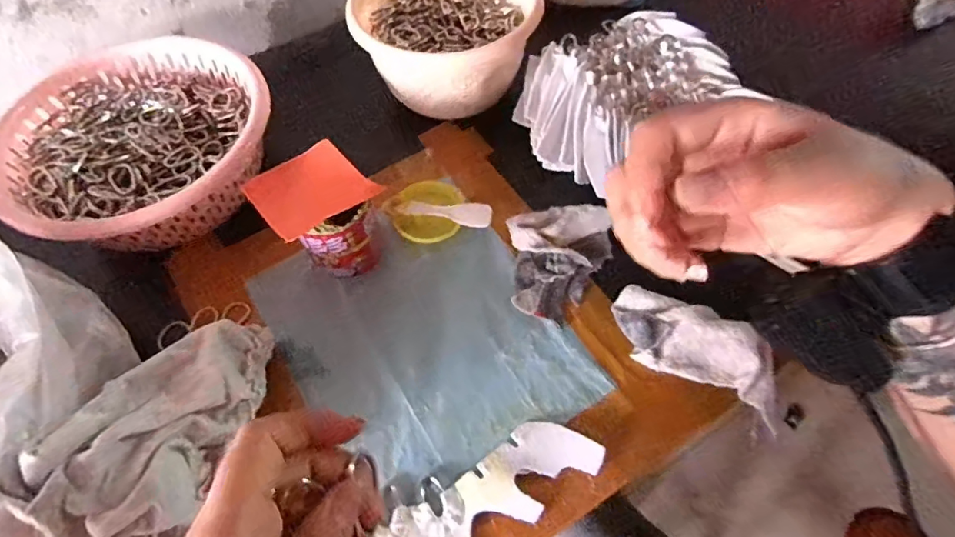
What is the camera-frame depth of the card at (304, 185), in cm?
41.5
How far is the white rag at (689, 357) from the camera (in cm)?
40.3
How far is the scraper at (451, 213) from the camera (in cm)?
47.6
